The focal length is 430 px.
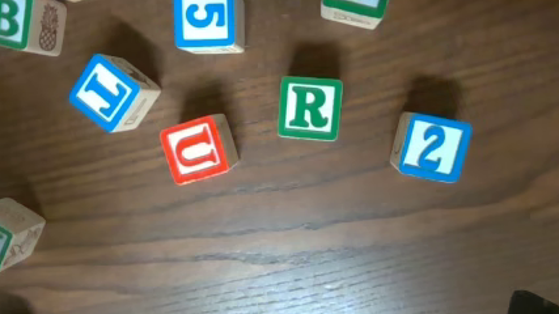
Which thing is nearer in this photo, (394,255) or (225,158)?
(225,158)

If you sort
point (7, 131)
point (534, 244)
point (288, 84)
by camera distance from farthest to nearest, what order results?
point (7, 131) → point (534, 244) → point (288, 84)

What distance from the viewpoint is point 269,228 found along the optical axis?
25.3 centimetres

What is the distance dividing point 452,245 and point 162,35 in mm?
205

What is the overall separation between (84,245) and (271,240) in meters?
0.120

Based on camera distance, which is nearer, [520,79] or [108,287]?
[520,79]

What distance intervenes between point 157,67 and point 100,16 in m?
0.043

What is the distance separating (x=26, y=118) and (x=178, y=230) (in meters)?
0.115

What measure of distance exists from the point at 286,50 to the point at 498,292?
0.186m

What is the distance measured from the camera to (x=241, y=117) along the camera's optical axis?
246 millimetres

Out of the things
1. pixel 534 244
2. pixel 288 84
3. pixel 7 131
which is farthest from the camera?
pixel 7 131

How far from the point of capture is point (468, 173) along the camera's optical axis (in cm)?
23.8

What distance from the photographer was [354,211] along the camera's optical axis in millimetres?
247

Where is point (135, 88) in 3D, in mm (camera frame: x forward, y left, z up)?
(218, 73, 35)

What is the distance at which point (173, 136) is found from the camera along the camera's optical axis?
0.219m

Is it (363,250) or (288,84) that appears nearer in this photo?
(288,84)

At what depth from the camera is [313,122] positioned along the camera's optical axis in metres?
0.212

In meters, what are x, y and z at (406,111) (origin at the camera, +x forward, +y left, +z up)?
(0.237, -0.070, 0.025)

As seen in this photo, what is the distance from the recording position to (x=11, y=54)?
254 mm

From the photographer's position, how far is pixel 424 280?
248 millimetres

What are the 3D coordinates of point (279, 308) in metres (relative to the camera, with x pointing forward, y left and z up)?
(0.259, 0.000, -0.094)

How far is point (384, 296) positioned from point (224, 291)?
0.098 m

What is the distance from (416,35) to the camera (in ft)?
0.759
